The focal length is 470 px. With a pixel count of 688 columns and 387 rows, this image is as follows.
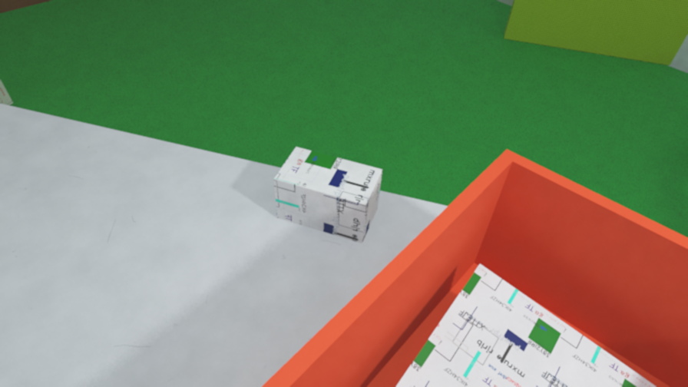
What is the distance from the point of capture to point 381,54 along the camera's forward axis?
223.7 cm

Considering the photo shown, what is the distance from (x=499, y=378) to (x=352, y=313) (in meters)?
0.179

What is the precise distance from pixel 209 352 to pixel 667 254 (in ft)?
1.466

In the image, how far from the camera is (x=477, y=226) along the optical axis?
0.495 meters

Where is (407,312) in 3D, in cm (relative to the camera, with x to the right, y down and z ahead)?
(6.0, 11.2, 44.5)

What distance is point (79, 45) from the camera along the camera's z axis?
2.197 meters

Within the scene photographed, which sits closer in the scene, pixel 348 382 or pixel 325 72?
pixel 348 382

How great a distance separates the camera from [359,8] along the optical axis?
2.590 metres

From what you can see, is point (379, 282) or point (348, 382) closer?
point (379, 282)

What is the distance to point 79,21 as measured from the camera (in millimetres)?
2373

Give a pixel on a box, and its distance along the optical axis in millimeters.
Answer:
[328,193], 565 millimeters

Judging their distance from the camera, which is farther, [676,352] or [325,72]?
[325,72]

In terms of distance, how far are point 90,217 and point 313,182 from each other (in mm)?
304

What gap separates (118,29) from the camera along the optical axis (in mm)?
2323

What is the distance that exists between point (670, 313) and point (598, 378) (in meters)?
0.091

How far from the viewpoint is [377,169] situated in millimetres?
599

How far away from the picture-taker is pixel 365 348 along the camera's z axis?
397 millimetres

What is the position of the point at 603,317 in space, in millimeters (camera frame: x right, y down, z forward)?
(272, 130, 493)
